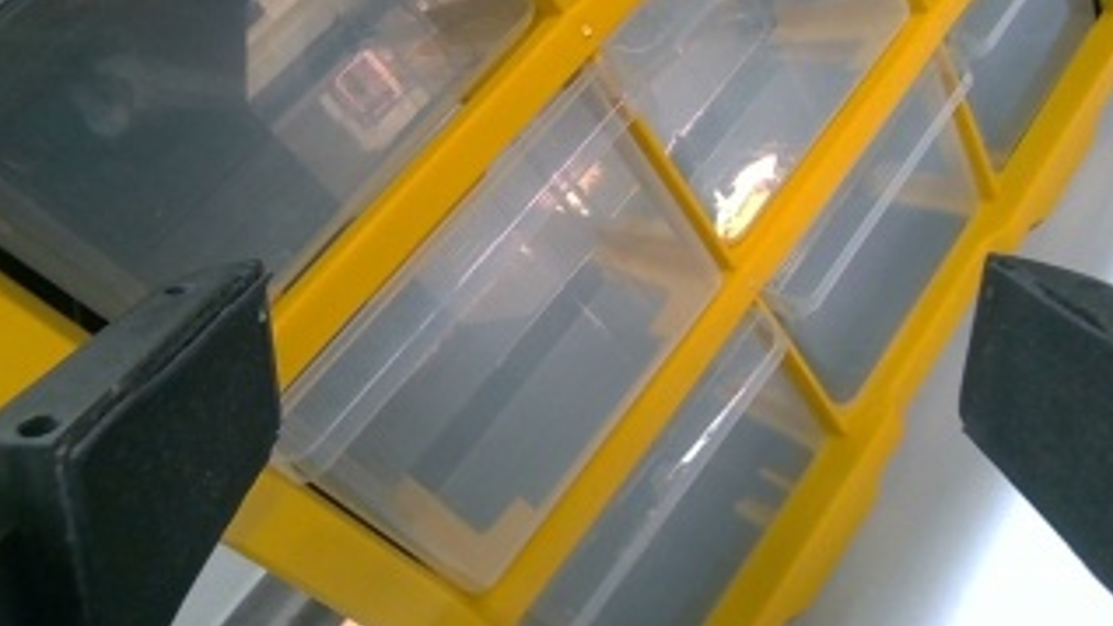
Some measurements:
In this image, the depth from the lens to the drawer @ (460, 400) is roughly 7.3 inches.
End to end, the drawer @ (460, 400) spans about 4.5 inches.
